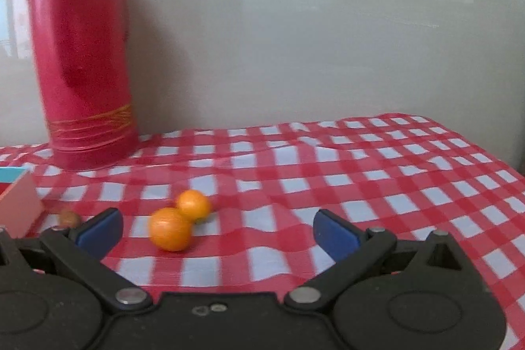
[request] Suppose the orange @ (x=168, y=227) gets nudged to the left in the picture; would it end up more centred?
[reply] no
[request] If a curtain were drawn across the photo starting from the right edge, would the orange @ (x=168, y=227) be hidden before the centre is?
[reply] no
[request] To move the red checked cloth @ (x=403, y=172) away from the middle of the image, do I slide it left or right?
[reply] right
